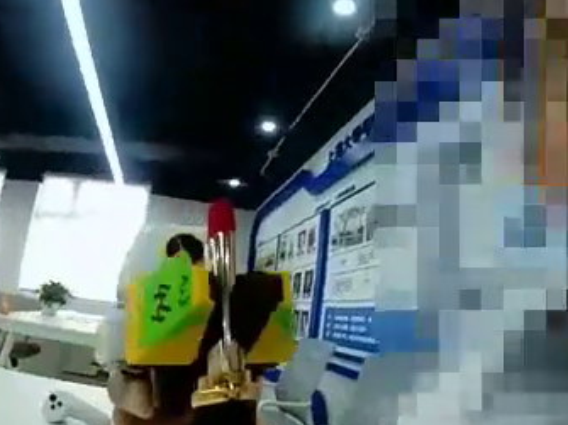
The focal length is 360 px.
From the camera's viewpoint, the closer of pixel (x=119, y=80) and pixel (x=58, y=210) is pixel (x=119, y=80).
From the camera's viewpoint, the closer of pixel (x=253, y=178) and pixel (x=153, y=82) is pixel (x=153, y=82).
From the camera's viewpoint, the closer of pixel (x=53, y=109) and pixel (x=372, y=319) is pixel (x=372, y=319).
Pixel (x=55, y=381) has a depth from the camera of 0.68 meters.
The distance from pixel (x=58, y=210) to pixel (x=253, y=178) is 2.88 meters.
